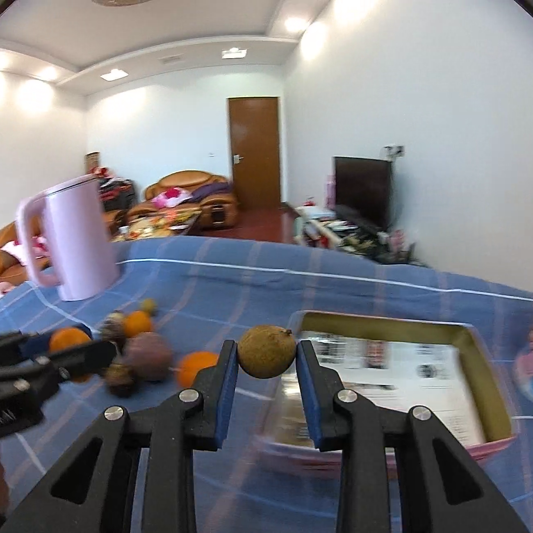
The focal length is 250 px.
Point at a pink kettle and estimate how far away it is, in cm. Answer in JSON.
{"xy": [69, 210], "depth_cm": 31.5}
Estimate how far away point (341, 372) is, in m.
0.23
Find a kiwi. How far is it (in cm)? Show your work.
Position in the image: (267, 348)
Edges: (238, 351), (294, 351)
Apparent span = 294 − 238 = 56 px
Real span ≈ 2.5 cm
Depth = focal length × real span / apparent span = 250 × 2.5 / 56 = 11.2 cm
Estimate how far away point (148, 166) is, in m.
3.62
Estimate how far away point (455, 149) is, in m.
0.82
